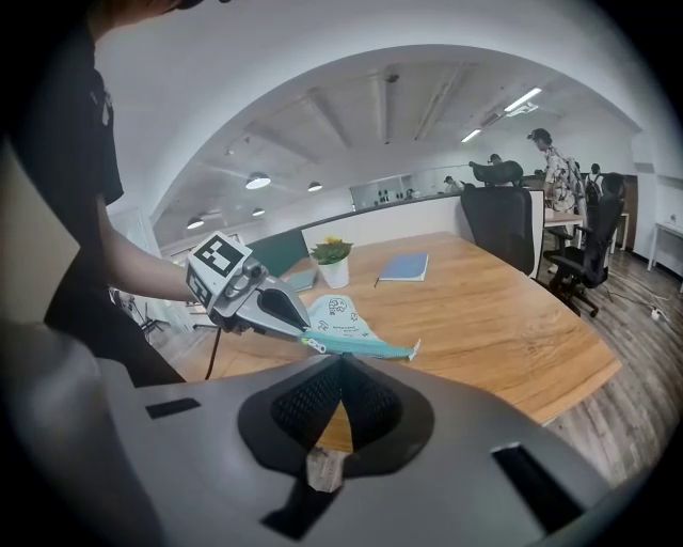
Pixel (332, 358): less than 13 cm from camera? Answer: yes
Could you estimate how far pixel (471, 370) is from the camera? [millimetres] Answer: The camera is separated from pixel (471, 370) by 180 mm.
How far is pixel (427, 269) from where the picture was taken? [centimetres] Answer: Measured from the camera, pixel (427, 269) is 50.9 cm away.
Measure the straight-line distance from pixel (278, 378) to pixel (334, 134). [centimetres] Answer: A string stretched from pixel (278, 378) to pixel (334, 134) would measure 511.2 cm.
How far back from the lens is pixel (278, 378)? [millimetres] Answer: The depth of pixel (278, 378) is 67 mm.
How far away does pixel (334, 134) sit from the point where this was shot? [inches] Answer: Pixel (334, 134) lies at roughly 137.5 in from the camera.
